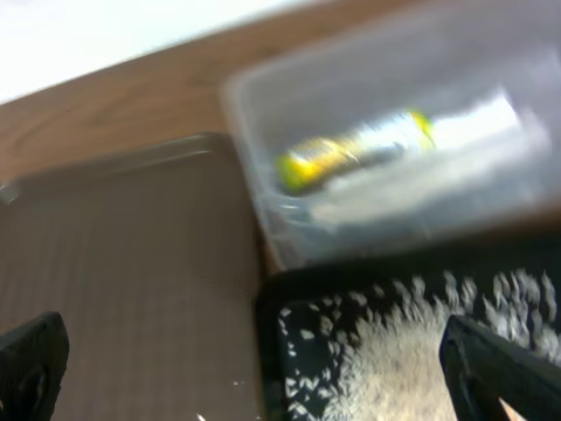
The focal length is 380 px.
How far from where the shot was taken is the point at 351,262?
0.294 meters

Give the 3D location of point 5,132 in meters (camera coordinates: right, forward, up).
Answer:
(-0.356, 0.459, 0.101)

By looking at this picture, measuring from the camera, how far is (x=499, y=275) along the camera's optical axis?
280 mm

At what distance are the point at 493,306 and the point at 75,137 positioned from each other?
44.8 cm

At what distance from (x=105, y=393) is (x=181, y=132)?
10.23 inches

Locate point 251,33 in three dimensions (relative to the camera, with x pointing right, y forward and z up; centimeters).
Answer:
(-3.7, 48.2, 22.7)

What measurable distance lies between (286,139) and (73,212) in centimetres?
22.7

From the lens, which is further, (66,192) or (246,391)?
(66,192)

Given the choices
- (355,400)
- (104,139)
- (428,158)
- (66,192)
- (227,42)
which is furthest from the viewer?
(227,42)

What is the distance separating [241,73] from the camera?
17.46 inches

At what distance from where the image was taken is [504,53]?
0.363 m

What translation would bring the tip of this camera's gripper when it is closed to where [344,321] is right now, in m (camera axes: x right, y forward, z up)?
(0.053, 0.183, -0.045)

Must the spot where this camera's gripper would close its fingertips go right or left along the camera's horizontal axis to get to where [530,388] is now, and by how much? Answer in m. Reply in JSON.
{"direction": "right", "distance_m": 0.052}

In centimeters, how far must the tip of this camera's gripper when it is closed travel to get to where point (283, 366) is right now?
18.8

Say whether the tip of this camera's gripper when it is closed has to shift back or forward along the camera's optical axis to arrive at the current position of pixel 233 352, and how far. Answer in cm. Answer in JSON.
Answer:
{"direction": "forward", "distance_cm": 18.0}

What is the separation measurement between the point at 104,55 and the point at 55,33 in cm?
6.1

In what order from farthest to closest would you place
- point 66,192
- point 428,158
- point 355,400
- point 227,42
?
point 227,42, point 66,192, point 428,158, point 355,400

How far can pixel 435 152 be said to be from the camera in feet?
1.033

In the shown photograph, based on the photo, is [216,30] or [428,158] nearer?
[428,158]

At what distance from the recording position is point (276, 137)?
33.1 cm

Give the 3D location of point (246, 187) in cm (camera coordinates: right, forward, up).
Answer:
(-3.3, 35.0, 2.1)

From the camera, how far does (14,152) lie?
435mm

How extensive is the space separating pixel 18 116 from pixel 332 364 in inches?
19.41

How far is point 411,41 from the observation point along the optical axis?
1.093ft

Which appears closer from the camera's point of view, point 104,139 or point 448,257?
point 448,257

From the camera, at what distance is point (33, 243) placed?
0.354m

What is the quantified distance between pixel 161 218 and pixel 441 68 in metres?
0.296
